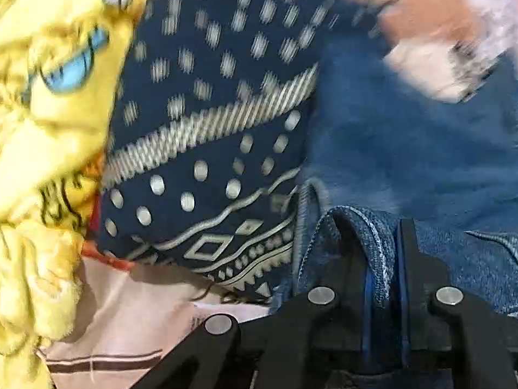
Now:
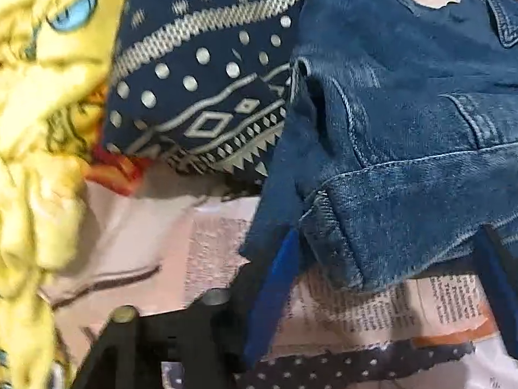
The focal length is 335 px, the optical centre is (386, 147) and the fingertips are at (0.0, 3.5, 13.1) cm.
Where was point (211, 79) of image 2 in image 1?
[209, 198]
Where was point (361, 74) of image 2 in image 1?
[375, 198]
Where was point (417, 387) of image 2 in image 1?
out of view
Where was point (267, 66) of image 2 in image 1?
[270, 176]
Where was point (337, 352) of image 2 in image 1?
out of view
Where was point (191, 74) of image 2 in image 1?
[188, 191]
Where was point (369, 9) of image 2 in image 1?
[384, 118]
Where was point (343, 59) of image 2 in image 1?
[356, 180]
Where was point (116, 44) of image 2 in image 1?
[108, 135]
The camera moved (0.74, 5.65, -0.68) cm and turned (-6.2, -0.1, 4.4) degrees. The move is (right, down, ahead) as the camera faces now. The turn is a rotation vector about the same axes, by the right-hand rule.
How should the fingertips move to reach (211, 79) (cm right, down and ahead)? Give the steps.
Match in image 1: (209, 198)
Lens distortion: too large to triangulate
Depth by eye ≈ 17.1 cm
Right of the camera ≈ -10.1 cm
Down from the camera ≈ -3.9 cm
Offset = (right, down, depth) - fingertips = (-10.1, -3.9, 17.1) - (0.0, 3.5, 13.1) = (-10.1, -7.4, 4.0) cm
Would closing now pinch that exact spot? no
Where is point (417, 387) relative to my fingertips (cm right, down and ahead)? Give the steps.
Match in image 1: out of view, so can't triangulate
Depth by eye ≈ 14.6 cm
Right of the camera ≈ 1.7 cm
Down from the camera ≈ 13.0 cm
Offset = (right, down, depth) - fingertips = (1.7, 13.0, 14.6) - (0.0, 3.5, 13.1) = (1.7, 9.5, 1.5) cm
Would closing now pinch that exact spot? no
